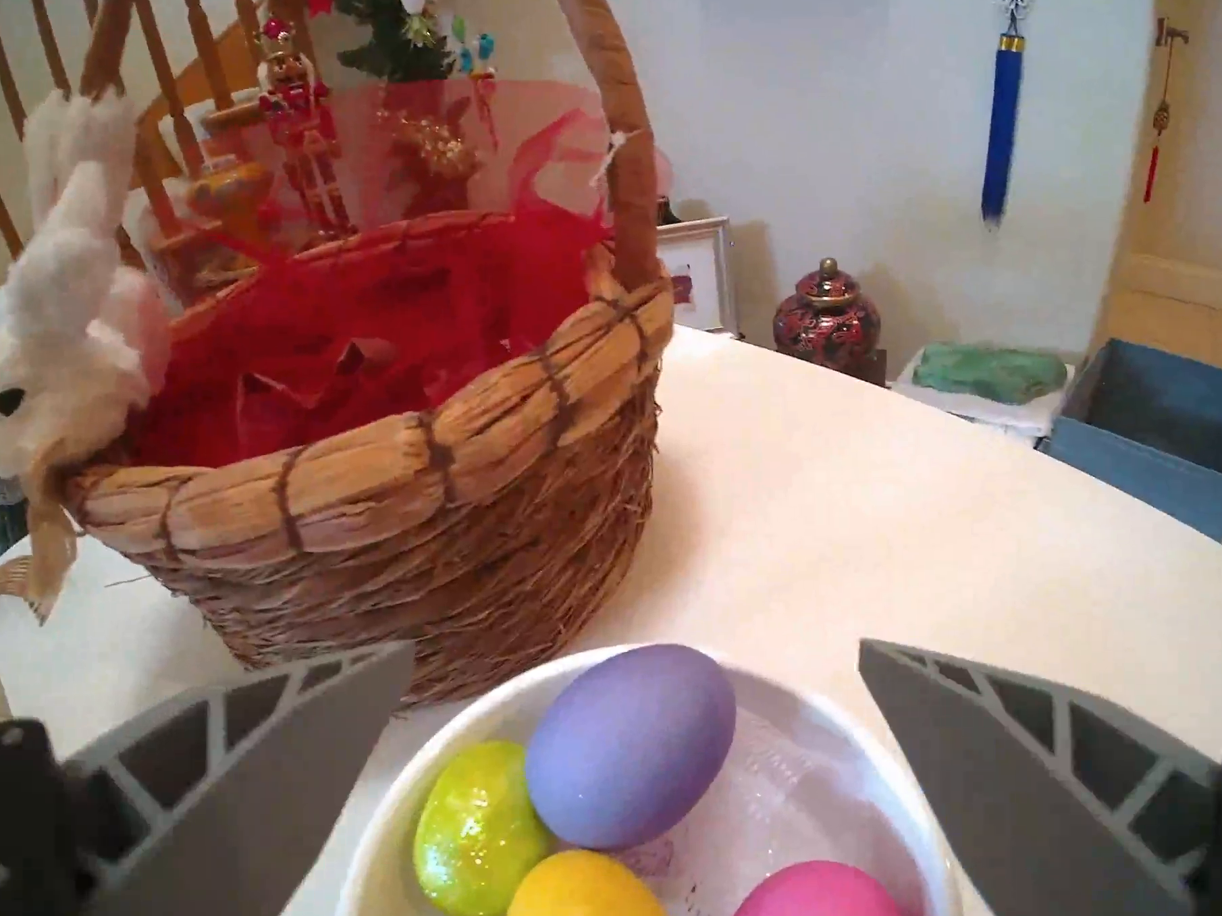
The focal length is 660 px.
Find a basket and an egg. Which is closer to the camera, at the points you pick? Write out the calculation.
Basket: pixel (471, 528), depth ≈ 19.2 cm
Egg: pixel (633, 742), depth ≈ 14.2 cm
Comparison: 14.2 < 19.2
Closer to the camera: egg
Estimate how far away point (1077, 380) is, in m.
1.157
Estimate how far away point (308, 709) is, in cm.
8.0
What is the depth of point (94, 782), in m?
0.056
